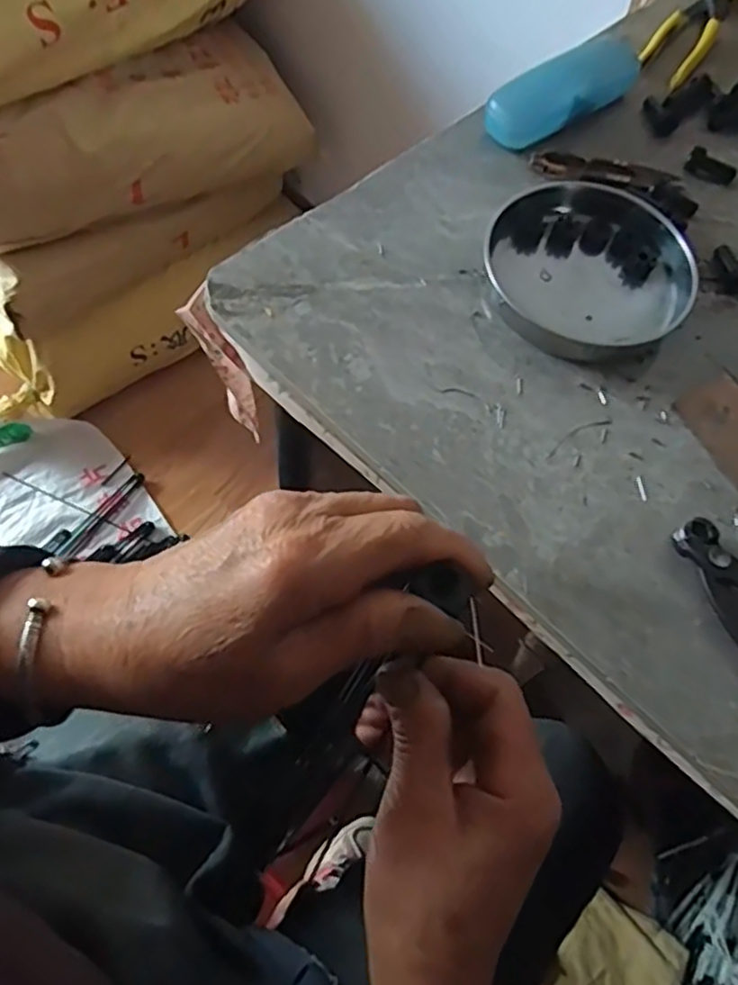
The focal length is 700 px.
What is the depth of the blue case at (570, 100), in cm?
55.7
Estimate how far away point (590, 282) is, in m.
0.461
